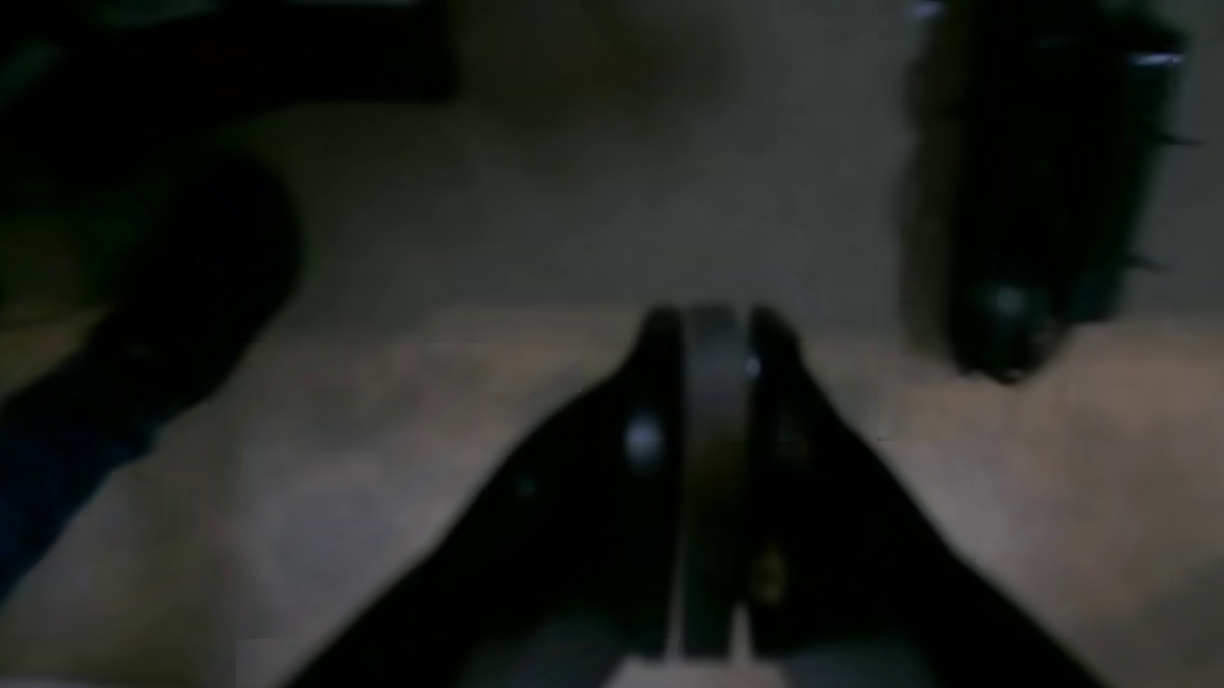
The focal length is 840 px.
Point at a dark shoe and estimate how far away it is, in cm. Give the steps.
Position in the image: (210, 286)
Edges: (91, 421), (283, 188)
Size in the image = √((283 − 91)² + (421 − 188)²) = 302 px
Actual size ≈ 21.0 cm
Distance from the camera = focal length × actual size ÷ size in the image = 840 × 21.0 ÷ 302 = 58.4 cm
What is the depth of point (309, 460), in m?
0.77
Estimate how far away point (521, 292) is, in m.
0.66
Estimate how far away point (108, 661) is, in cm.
94.7
